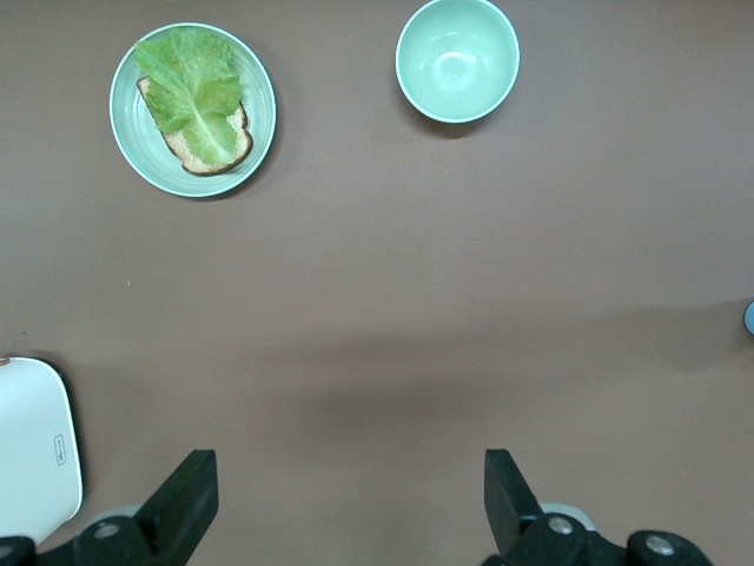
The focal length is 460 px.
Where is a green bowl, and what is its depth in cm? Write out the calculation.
Location: (456, 53)
Endpoints: (396, 61), (518, 61)
Apparent span = 518 - 396 = 122 px
Physical span ≈ 13.7 cm
Distance = focal length * physical span / apparent span = 460 * 13.7 / 122 = 51.7 cm
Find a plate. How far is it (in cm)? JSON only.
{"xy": [139, 140], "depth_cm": 55.8}
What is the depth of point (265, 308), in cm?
59.3
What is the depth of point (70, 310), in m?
0.599
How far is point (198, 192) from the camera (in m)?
0.557
